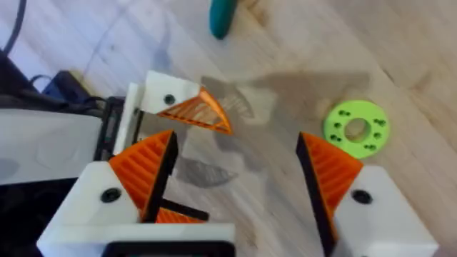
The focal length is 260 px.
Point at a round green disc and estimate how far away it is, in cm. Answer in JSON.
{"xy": [364, 146], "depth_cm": 38.8}
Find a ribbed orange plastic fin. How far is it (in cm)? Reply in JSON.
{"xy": [191, 114], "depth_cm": 28.8}
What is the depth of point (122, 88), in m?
0.443
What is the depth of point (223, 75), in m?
0.414
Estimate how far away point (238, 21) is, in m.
0.397
